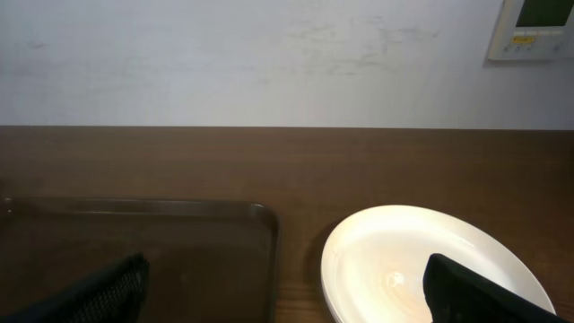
Report the depth value at pixel [255, 104]. In inches, please. Answer: ~24.3 inches
Camera distance of pixel [426, 94], in inches? Answer: ~22.9 inches
Which sits closer to the camera, pixel [84, 108] or pixel [305, 230], in this frame? Answer: pixel [305, 230]
camera to pixel [303, 115] distance pls
In inches, please. Answer: ~24.5 inches
Using depth, how far is pixel [426, 94] from pixel [255, 104], in inches? Answer: ~13.8 inches
